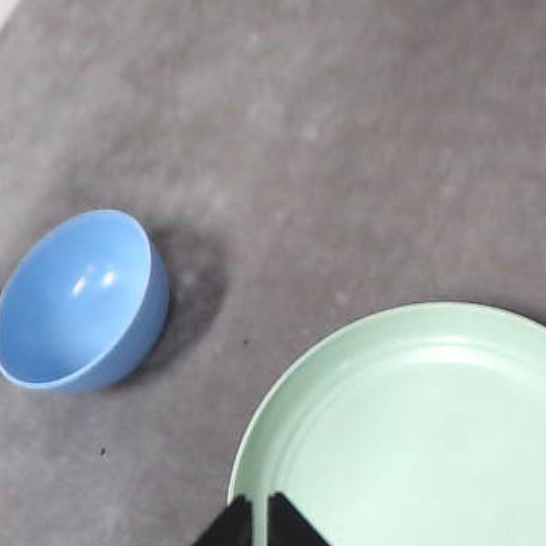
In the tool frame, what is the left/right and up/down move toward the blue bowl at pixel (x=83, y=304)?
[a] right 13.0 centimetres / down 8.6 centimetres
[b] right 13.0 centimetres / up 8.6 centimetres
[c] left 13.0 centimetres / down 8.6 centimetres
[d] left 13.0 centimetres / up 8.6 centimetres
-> [c]
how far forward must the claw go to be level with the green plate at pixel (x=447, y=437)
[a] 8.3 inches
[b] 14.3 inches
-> [a]
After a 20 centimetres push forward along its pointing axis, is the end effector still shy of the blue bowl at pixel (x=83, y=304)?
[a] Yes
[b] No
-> [a]
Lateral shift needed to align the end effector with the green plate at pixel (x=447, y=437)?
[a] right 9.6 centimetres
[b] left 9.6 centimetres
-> [a]
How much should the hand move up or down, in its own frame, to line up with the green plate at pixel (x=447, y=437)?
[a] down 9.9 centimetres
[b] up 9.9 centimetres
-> [a]
